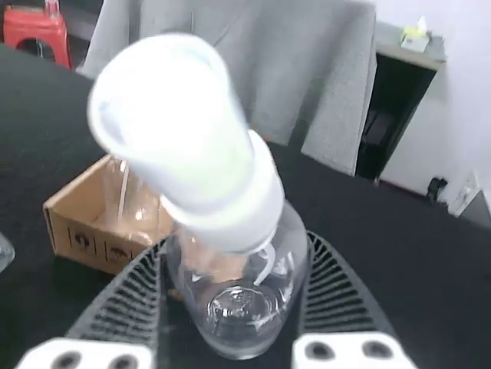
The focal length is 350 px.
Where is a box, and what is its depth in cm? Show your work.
Location: (74, 211)
Edges: (71, 181), (110, 273)
Span in pixels = sqrt((110 - 71)**2 + (273 - 181)**2) = 100 px
Actual span ~ 8.0 cm
Depth = focal length * actual span / span in pixels = 350 * 8.0 / 100 = 28.0 cm
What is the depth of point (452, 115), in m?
1.38
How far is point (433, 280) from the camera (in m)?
0.33
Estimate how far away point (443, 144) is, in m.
1.45
